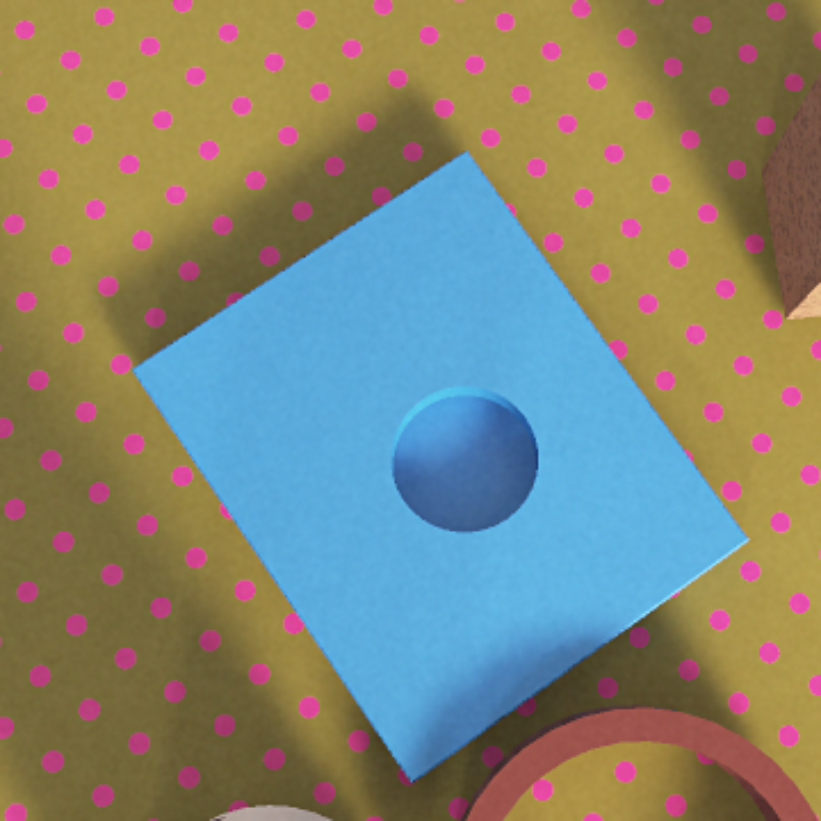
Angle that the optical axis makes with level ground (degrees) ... 80
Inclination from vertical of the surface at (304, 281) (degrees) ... 90
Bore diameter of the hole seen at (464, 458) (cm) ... 3.6
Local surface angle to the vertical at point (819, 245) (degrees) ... 0
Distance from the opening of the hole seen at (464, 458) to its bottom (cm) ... 1.2
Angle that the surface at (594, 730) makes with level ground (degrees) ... 1
